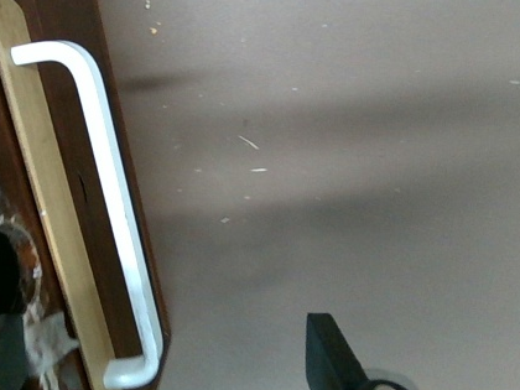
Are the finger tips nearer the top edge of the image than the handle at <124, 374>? yes
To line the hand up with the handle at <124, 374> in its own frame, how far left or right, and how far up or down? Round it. left: 2 cm, down: 4 cm
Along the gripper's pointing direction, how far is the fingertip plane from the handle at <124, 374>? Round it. 5 cm
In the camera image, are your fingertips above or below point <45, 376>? above
